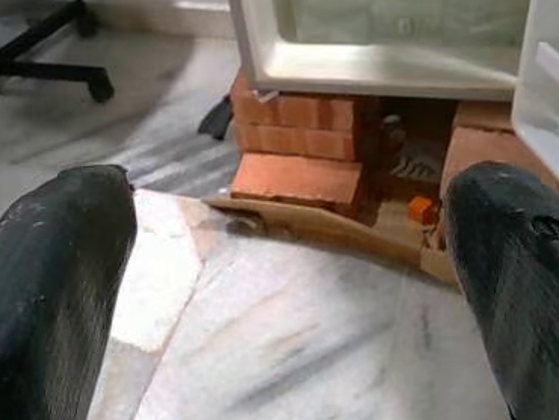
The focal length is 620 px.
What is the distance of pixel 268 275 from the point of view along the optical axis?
948 mm

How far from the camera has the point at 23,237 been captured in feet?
0.228

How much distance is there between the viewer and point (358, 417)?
80.3 cm

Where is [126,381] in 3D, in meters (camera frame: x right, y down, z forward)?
(-0.216, 0.240, 0.874)

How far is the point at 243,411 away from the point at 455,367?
0.281 m

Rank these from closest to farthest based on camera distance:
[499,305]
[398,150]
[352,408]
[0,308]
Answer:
[0,308] < [499,305] < [352,408] < [398,150]

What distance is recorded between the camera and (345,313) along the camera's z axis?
35.17 inches

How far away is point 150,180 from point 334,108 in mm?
393

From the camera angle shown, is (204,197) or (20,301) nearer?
(20,301)

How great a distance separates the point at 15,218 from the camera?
7.3 cm

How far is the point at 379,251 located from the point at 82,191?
871 millimetres

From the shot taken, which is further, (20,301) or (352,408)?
(352,408)

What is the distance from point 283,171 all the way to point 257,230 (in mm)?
104

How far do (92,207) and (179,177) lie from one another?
1052 millimetres

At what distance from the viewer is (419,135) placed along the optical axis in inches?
42.35

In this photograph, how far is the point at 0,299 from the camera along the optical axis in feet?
0.202

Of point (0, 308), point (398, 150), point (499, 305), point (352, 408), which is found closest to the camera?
point (0, 308)

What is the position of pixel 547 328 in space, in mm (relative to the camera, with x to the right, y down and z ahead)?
(30, 13, 72)

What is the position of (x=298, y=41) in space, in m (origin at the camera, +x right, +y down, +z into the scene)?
(0.028, -0.258, 0.930)

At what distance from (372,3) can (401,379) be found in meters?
0.516

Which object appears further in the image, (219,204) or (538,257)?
(219,204)

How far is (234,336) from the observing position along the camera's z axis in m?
0.896

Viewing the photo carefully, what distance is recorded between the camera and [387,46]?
891 millimetres
